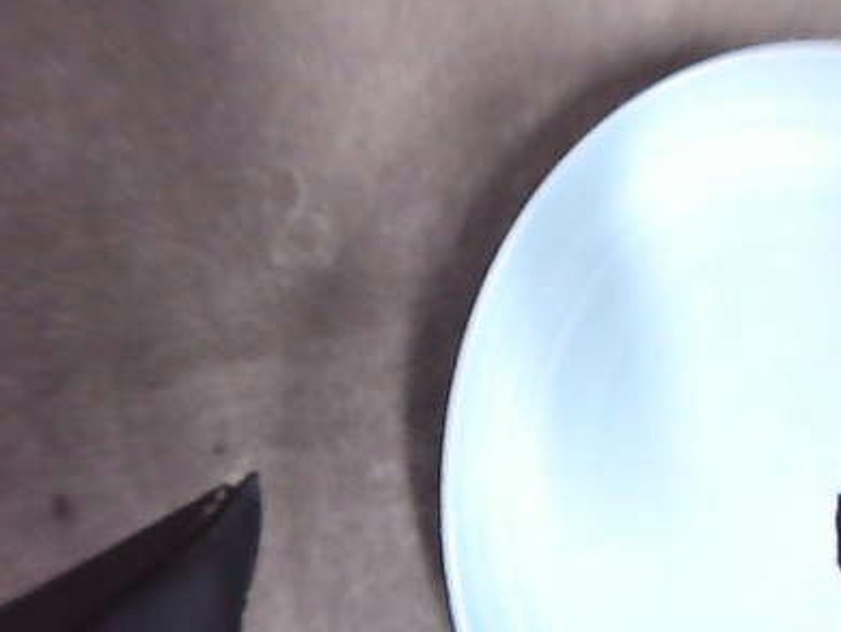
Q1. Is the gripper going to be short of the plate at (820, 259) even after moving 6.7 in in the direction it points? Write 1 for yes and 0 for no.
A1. 0

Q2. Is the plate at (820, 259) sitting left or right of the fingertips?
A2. Right.

